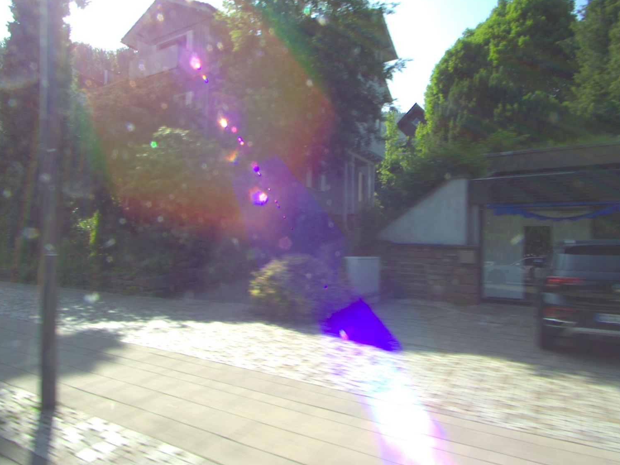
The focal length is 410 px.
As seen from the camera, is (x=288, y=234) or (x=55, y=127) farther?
(x=288, y=234)

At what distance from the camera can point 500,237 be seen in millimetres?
11713

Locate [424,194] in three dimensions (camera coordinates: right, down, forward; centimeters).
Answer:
(316, -102, 1142)

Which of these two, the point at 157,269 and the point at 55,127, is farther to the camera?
the point at 157,269

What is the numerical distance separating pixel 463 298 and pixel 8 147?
2155 cm

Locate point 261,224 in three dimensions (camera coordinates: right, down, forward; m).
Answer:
(-1.70, -0.25, 13.94)

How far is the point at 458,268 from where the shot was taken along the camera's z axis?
408 inches

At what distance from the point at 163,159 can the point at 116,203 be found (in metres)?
6.53

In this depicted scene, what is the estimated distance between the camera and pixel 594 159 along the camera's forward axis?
39.6 feet

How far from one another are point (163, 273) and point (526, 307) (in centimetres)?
932

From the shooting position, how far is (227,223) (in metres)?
11.9

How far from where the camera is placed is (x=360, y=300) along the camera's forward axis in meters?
9.53

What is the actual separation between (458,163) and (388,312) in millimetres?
4894

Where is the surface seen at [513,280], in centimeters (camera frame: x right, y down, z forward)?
(564, 128, 1148)

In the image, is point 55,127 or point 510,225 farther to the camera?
point 510,225

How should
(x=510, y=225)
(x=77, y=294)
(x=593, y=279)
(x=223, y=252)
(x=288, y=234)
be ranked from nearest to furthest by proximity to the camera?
(x=593, y=279) < (x=77, y=294) < (x=510, y=225) < (x=223, y=252) < (x=288, y=234)

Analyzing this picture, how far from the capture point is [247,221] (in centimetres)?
1258

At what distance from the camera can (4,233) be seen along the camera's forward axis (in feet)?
54.9

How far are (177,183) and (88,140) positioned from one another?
205 inches

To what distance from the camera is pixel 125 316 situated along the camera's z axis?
7.70m

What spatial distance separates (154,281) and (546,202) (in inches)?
389

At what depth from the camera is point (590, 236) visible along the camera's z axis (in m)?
10.6

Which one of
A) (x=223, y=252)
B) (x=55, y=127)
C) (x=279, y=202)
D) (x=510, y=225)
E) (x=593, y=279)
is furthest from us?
(x=279, y=202)
